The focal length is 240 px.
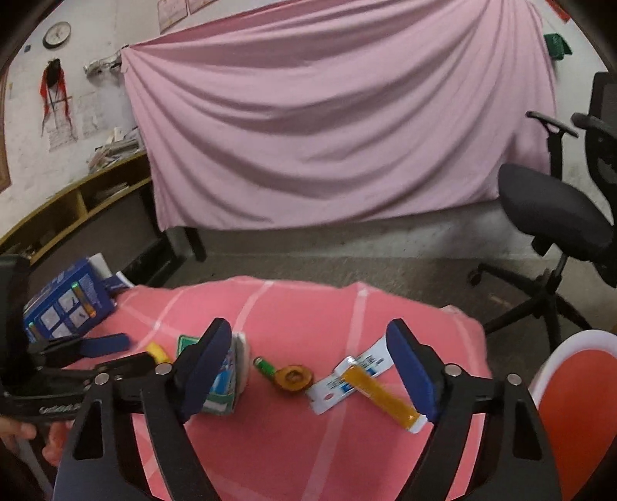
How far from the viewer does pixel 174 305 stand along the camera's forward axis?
0.795 ft

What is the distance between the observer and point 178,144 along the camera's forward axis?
33.30 inches

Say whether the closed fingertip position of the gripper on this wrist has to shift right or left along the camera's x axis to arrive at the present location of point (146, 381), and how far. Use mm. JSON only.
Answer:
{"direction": "left", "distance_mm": 55}

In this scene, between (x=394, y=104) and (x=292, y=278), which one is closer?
(x=394, y=104)

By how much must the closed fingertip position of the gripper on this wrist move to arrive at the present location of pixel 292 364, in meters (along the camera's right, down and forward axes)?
(-0.012, 0.047, 0.043)

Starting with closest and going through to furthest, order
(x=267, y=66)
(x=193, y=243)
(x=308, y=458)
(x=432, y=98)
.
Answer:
(x=308, y=458) < (x=432, y=98) < (x=267, y=66) < (x=193, y=243)

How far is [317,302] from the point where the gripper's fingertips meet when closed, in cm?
9.3

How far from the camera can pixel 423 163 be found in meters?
0.710

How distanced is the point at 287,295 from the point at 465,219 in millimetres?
940

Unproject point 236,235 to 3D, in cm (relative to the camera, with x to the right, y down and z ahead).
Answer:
(-36.0, -11.0, 119.3)

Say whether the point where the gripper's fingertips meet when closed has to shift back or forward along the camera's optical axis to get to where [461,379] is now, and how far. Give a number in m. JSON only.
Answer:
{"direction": "back", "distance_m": 0.068}

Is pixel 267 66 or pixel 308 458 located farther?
pixel 267 66

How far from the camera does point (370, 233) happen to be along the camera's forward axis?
101.3 centimetres

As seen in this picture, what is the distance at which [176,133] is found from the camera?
827mm

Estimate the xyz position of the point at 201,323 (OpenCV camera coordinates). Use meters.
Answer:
(-0.106, 0.067, 0.217)

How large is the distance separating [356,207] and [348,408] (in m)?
0.798

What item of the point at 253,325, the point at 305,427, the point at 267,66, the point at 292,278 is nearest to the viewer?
the point at 305,427

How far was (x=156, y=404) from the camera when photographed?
0.162ft

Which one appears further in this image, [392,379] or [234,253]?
[234,253]

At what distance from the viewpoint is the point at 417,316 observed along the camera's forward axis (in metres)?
0.191

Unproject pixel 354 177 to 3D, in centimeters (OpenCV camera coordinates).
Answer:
(17.1, -28.6, 80.6)

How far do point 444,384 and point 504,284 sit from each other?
1.042 metres

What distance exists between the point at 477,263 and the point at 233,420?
113.0cm

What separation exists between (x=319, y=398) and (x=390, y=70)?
868 millimetres

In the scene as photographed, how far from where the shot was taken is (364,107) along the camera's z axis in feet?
2.195

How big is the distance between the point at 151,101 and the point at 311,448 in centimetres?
127.1

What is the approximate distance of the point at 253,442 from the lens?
4.59 inches
